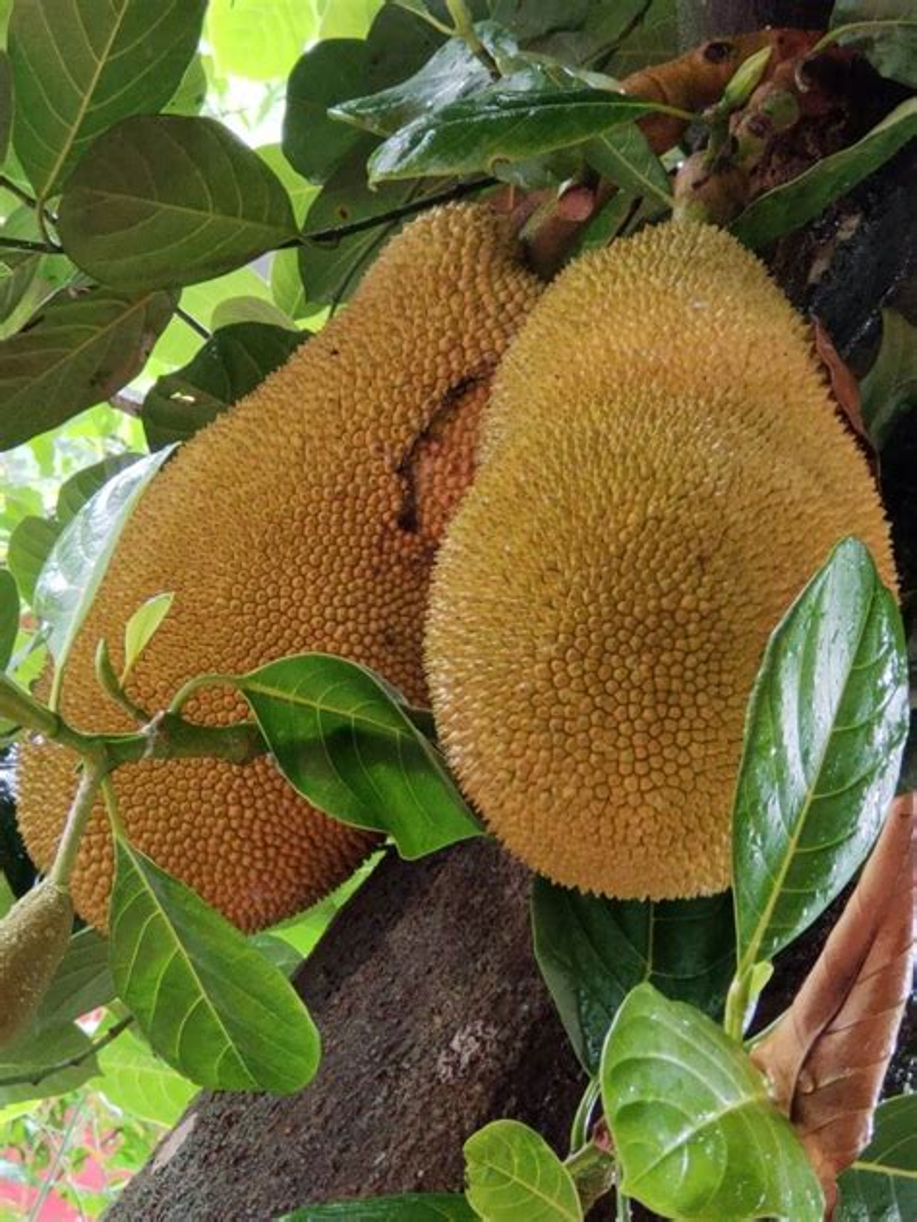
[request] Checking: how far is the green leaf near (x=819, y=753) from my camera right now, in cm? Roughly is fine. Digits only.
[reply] 79
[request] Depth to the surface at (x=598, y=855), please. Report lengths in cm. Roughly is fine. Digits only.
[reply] 85
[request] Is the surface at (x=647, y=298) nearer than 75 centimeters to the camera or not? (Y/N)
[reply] N.
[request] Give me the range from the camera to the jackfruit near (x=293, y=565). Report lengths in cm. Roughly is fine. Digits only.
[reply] 104
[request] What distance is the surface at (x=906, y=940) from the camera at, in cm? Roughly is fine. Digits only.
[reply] 76
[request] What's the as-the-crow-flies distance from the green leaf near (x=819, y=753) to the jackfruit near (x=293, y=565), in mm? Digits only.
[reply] 339
